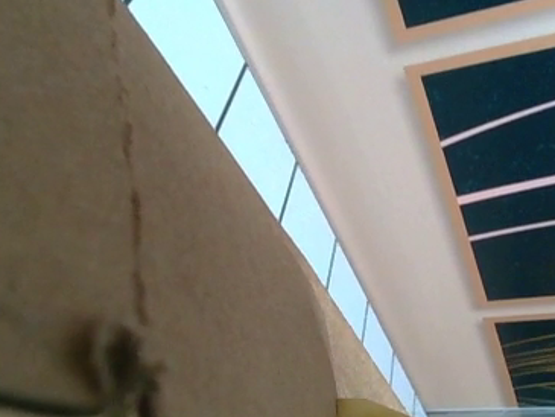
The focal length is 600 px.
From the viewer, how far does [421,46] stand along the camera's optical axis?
17.74 inches

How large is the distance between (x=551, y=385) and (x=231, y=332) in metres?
0.81

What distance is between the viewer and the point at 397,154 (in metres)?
0.53

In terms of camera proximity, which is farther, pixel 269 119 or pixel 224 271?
pixel 269 119

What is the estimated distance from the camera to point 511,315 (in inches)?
26.30

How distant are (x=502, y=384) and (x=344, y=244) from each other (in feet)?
1.12

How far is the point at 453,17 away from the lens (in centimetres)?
42.9

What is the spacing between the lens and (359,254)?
633 mm

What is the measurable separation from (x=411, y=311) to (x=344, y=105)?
0.980ft

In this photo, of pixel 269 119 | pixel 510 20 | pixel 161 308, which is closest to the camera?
pixel 161 308

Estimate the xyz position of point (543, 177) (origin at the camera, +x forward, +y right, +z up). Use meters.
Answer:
(0.516, 0.235, 0.027)

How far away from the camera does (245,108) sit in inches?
17.12

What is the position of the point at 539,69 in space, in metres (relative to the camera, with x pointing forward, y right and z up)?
(0.444, 0.199, 0.106)

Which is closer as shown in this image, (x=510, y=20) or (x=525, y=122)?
(x=510, y=20)

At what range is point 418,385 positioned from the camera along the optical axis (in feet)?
2.68

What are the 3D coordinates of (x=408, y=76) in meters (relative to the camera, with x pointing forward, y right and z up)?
(0.473, 0.104, 0.104)

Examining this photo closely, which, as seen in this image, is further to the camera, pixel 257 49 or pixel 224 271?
pixel 257 49

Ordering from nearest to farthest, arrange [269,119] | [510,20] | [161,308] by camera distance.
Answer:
1. [161,308]
2. [510,20]
3. [269,119]

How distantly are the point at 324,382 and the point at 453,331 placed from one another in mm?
672

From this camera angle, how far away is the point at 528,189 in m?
0.53

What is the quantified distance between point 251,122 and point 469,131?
7.45 inches

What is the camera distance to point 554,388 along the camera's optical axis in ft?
2.50

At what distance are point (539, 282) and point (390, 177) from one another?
0.700 feet
